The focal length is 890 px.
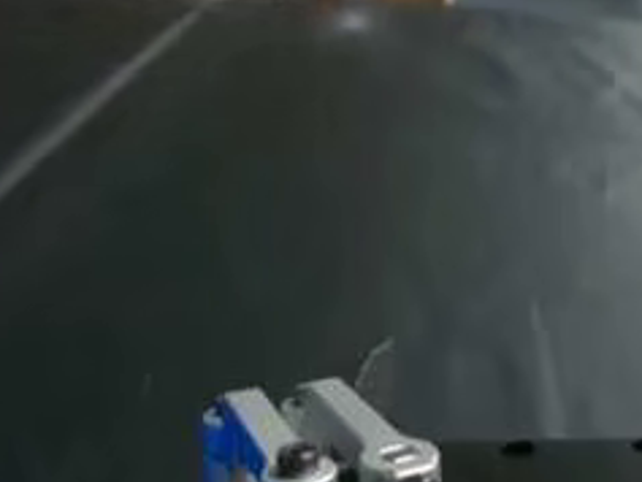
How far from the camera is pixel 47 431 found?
0.383 m

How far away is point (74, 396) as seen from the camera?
1.303ft

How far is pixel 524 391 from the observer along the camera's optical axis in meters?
0.373

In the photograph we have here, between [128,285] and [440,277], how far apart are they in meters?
0.147

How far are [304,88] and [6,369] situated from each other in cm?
28.8

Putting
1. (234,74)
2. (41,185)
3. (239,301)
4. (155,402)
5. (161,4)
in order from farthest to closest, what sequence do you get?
(161,4) → (234,74) → (41,185) → (239,301) → (155,402)

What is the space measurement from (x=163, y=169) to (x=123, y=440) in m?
0.210

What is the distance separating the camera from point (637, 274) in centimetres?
42.9

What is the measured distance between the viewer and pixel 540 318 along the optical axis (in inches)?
16.19

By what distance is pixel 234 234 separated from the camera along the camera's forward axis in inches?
19.14

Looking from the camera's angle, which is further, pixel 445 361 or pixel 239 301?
pixel 239 301

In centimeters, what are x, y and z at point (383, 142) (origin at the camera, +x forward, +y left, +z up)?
(56.0, -3.9, 6.2)

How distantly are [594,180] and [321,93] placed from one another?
205mm

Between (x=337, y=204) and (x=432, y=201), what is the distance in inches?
2.06

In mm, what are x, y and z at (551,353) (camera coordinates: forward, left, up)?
(390, -102, -50)

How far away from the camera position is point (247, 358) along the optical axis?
405 millimetres

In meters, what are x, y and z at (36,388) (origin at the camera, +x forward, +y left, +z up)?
(0.404, 0.111, -0.058)

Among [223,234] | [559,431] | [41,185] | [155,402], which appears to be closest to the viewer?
[559,431]

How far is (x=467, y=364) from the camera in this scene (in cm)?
39.1

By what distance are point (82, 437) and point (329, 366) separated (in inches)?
3.80

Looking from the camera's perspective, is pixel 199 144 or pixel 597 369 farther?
pixel 199 144

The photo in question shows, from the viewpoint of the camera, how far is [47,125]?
603 millimetres
